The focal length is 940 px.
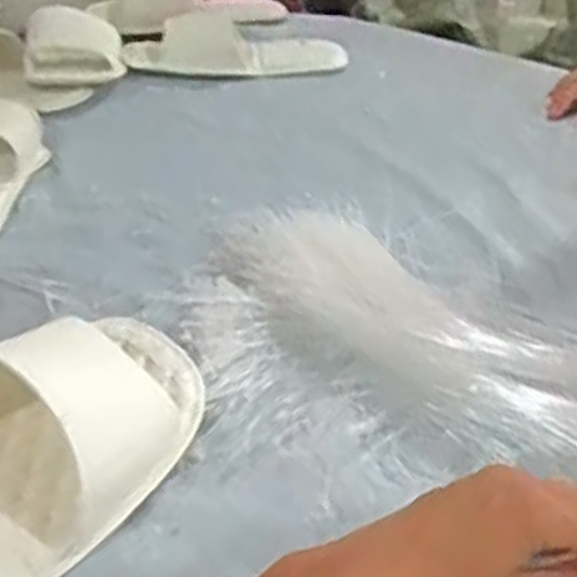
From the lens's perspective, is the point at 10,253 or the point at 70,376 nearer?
the point at 70,376

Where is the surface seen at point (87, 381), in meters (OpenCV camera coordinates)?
(-0.106, 0.049, 0.498)

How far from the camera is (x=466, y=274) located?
2.202 feet

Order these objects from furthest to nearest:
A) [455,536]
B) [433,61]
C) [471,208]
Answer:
1. [433,61]
2. [471,208]
3. [455,536]

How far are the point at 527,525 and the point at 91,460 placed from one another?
0.710 feet

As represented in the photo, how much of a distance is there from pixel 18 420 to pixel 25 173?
346 millimetres

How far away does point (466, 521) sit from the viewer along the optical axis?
0.394 meters

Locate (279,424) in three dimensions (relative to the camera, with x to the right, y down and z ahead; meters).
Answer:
(-0.005, 0.077, 0.533)

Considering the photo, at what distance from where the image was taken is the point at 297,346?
58.2 cm

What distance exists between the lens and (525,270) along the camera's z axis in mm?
687

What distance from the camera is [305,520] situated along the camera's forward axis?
0.482 metres

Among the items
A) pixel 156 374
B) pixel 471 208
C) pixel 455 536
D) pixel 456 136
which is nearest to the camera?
pixel 455 536

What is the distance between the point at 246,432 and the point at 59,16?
607mm

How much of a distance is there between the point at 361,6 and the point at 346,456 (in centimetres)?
98.8

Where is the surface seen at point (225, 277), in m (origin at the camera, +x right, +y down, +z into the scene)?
(-0.042, -0.007, 0.626)

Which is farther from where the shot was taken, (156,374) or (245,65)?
(245,65)

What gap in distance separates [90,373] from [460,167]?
466 millimetres

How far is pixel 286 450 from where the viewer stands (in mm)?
518

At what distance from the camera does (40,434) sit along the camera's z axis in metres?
0.488

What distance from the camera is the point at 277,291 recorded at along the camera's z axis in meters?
0.623

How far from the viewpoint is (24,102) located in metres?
0.887

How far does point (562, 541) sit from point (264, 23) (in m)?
0.783
